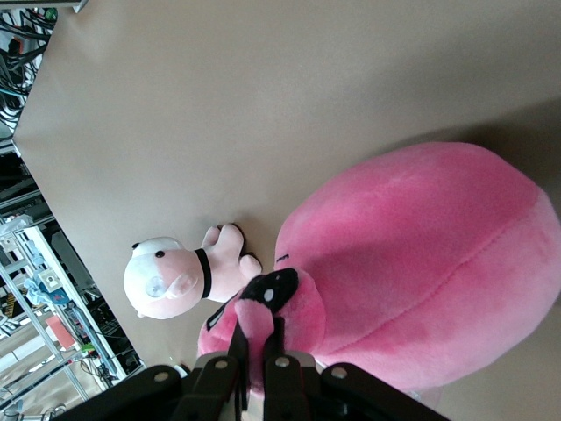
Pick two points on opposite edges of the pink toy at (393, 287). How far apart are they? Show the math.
Actual span ≈ 13.7 cm
Edges: (295, 211), (489, 363)
Span in pixels = sqrt((489 - 295)^2 + (363 - 211)^2) = 246 px
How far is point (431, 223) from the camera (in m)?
0.173
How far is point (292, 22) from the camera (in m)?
0.305
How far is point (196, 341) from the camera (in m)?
0.906
